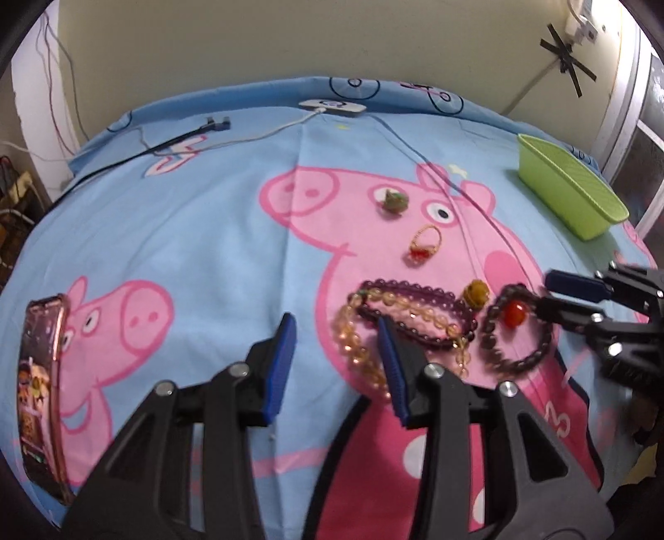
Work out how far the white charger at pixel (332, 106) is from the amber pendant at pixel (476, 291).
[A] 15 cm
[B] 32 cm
[B]

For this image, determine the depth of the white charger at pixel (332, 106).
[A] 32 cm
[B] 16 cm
[A]

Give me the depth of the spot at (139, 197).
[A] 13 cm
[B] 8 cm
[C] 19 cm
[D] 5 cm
[C]

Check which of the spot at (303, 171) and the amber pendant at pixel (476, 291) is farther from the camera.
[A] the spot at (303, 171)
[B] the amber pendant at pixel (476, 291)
[A]

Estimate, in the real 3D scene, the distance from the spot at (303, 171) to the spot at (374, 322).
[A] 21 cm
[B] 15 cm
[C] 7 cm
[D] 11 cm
[B]

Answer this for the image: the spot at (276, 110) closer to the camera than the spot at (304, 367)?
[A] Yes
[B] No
[B]

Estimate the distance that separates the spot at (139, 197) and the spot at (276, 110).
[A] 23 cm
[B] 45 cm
[A]

